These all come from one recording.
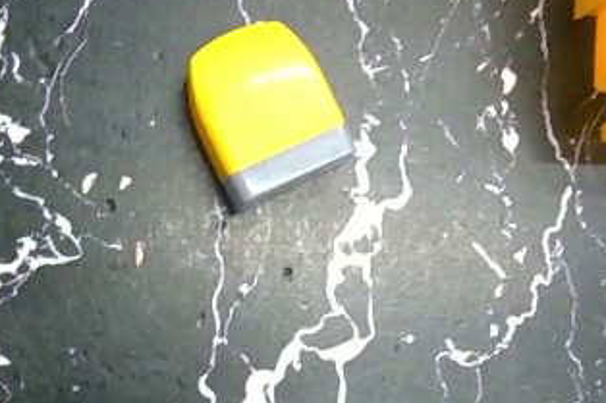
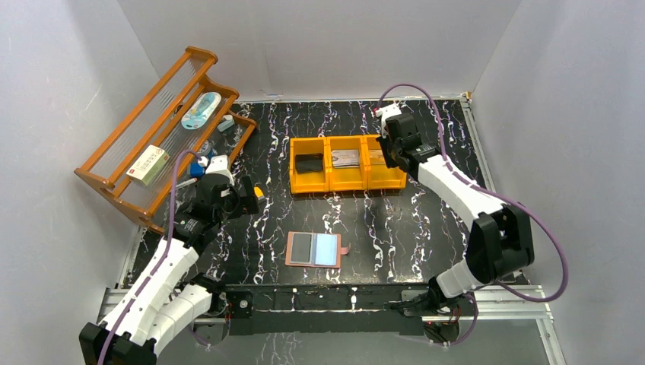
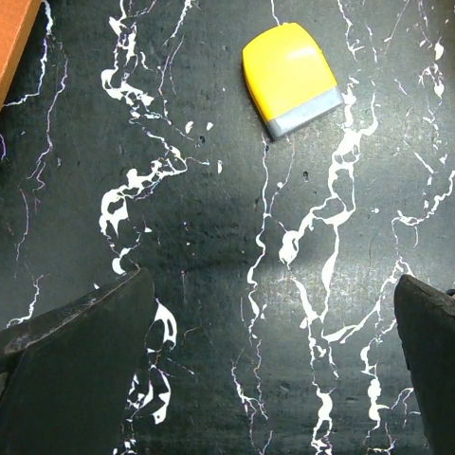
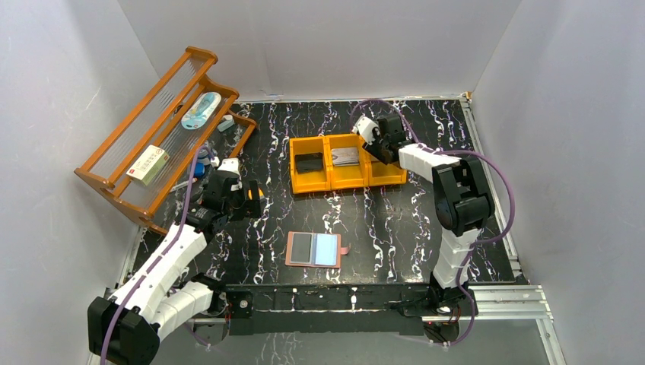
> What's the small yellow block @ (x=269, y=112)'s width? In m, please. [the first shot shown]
0.045 m, roughly.
